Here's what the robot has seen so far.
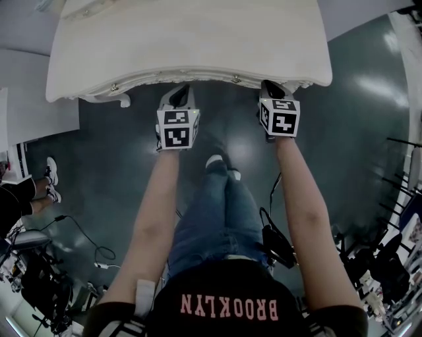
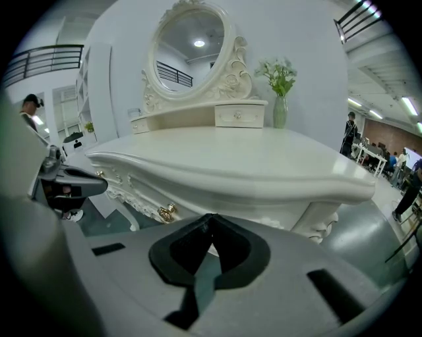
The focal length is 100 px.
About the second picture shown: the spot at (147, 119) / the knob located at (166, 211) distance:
20 in
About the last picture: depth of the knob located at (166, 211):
6 in
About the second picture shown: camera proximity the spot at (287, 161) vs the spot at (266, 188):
The spot at (266, 188)
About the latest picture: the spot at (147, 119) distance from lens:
17 in
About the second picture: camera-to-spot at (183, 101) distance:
18 in
